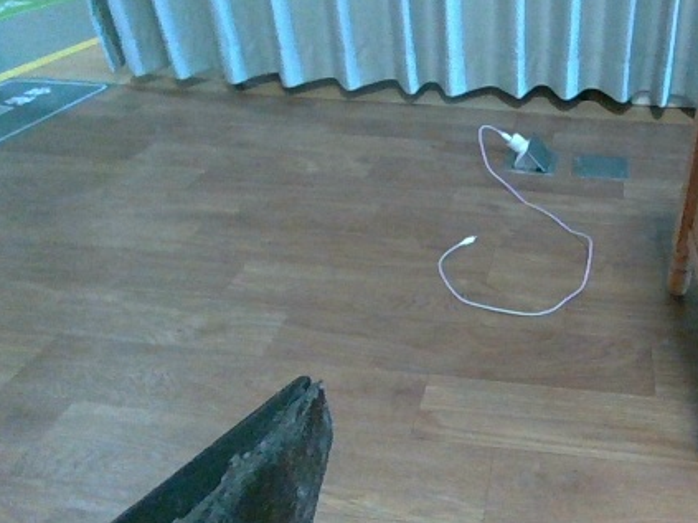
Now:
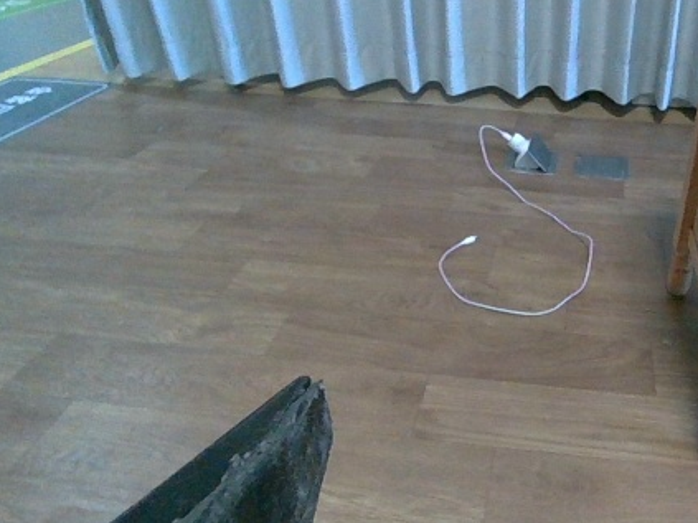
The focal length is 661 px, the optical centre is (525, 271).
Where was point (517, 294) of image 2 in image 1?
[516, 294]
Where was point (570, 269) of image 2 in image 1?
[569, 270]
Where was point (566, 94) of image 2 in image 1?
[565, 94]
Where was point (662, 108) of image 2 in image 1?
[661, 106]
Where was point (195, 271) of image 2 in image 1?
[194, 272]
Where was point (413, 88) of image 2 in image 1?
[412, 89]
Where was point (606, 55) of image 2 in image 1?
[605, 54]
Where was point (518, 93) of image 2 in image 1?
[518, 93]
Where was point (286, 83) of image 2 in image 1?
[286, 82]
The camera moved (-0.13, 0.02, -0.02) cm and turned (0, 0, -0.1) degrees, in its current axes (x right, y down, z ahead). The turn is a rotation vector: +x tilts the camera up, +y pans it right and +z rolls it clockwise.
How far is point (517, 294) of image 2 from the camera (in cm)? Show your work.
Match in image 1: (516, 294)
Lens distortion: small
Without the rotation = (516, 294) rotated by (0, 0, 0.1) degrees = (516, 294)
Shift in x = 516 - 517 = -1 px, too small to triangulate
Estimated depth ≈ 106.7 cm
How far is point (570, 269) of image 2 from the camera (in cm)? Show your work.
Match in image 1: (569, 270)
Lens distortion: small
Without the rotation = (569, 270) rotated by (0, 0, 0.1) degrees = (569, 270)
Shift in x = 569 - 570 = -1 px, too small to triangulate
Estimated depth ≈ 113.5 cm
